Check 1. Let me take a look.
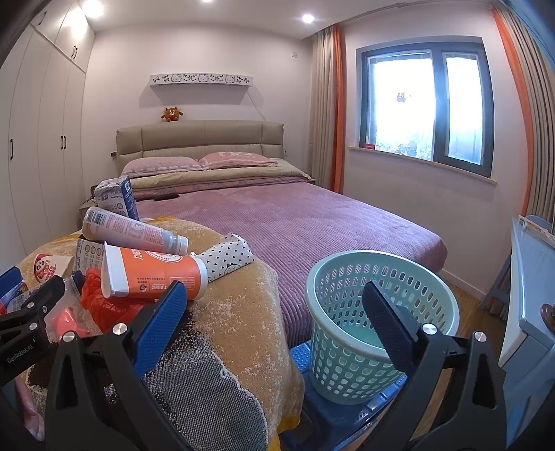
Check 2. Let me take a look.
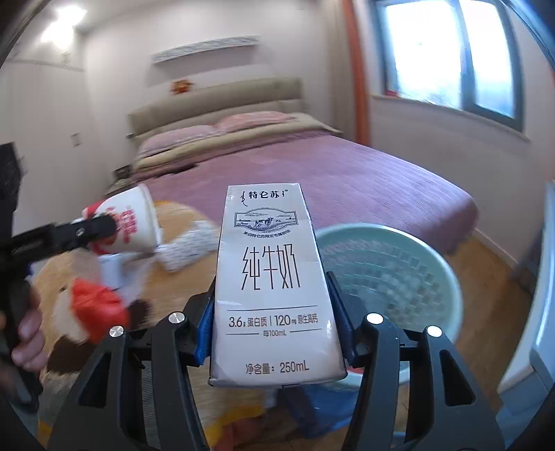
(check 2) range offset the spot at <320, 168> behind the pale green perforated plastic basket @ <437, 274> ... 0.82 meters
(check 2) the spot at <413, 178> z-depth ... 0.89 meters
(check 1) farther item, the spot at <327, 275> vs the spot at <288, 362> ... The spot at <327, 275>
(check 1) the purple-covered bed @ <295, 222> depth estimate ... 1.02 meters
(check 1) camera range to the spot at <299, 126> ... 2.65 meters
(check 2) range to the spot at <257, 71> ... 1.97 meters
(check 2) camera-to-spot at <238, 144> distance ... 1.56 meters
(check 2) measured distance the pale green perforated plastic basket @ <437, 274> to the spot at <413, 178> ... 0.83 meters
